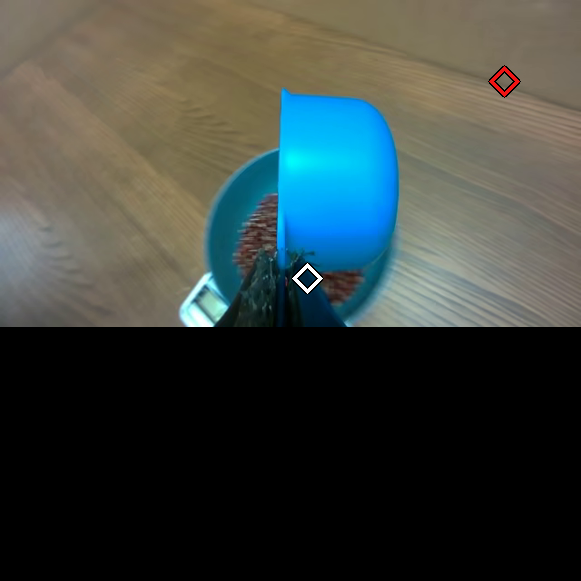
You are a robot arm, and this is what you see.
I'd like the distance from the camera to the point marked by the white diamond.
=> 0.074 m
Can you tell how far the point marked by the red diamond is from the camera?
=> 0.401 m
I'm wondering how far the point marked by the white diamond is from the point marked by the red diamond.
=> 0.460 m
